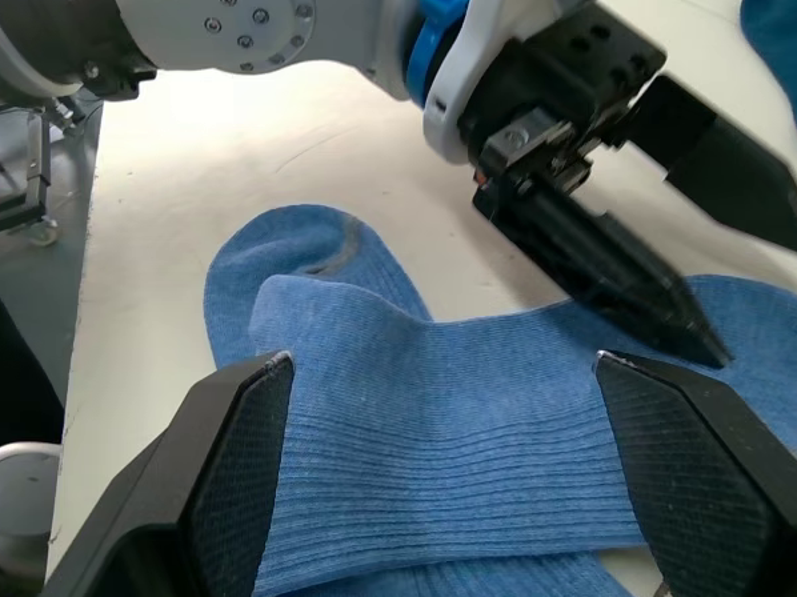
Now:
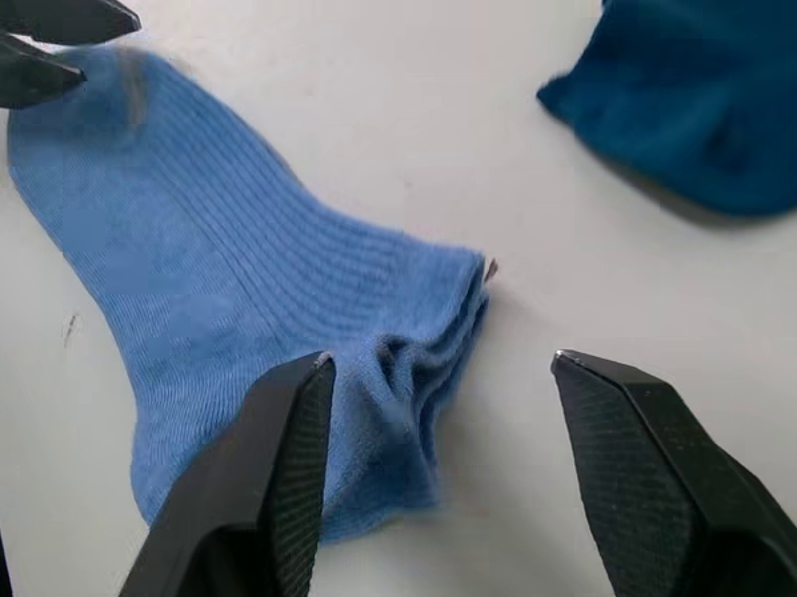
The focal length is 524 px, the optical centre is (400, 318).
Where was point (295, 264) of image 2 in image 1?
[450, 496]
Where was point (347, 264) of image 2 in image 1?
[512, 527]
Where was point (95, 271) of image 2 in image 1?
hidden
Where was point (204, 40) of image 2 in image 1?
[394, 186]
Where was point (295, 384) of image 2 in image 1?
on the gripper
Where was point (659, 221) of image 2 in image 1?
out of view
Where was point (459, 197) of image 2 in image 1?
hidden
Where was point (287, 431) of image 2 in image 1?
on the gripper
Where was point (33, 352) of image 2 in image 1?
[133, 454]
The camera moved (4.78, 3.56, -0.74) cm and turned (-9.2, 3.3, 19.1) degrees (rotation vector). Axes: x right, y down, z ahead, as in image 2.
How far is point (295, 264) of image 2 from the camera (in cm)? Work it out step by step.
Match in image 1: (450, 496)
Lens distortion: small
With the camera's turn undone = (450, 496) rotated by (9.2, -3.3, -19.1) degrees = (458, 387)
Disparity in x = 458 - 295 = 163 px
Pixels from centre = 458 - 400 = 58 px
Depth = (focal length * move right - pixels from centre * move ahead) / disparity = (524 * 4.78 - 58 * (-0.74)) / 163 = (2504.72 - (-42.92)) / 163 = 2547.64 / 163 = 15.6 cm
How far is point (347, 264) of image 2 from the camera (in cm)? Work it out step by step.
Match in image 1: (512, 527)
Lens distortion: small
With the camera's turn undone = (512, 527) rotated by (9.2, -3.3, -19.1) degrees = (522, 394)
Disparity in x = 522 - 347 = 175 px
Pixels from centre = 522 - 400 = 122 px
Depth = (focal length * move right - pixels from centre * move ahead) / disparity = (524 * 4.78 - 122 * (-0.74)) / 175 = (2504.72 - (-90.28)) / 175 = 2595 / 175 = 14.8 cm
